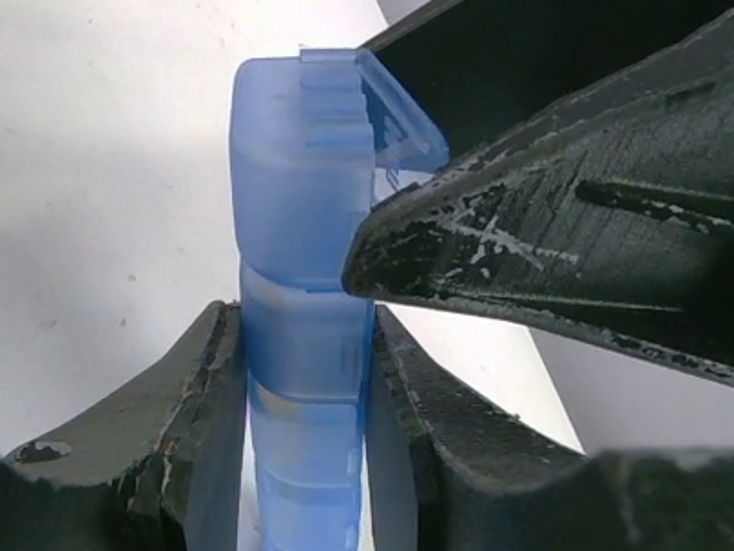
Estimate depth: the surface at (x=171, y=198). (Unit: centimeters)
approx. 25.0 centimeters
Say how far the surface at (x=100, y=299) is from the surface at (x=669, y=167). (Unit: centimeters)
approx. 15.9 centimeters
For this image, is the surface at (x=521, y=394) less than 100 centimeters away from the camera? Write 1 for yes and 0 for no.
1
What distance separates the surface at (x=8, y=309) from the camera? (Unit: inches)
approx. 6.9 inches
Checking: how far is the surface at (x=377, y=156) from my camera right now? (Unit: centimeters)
approx. 11.1 centimeters
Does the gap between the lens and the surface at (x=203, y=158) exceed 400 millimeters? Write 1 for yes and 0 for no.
0
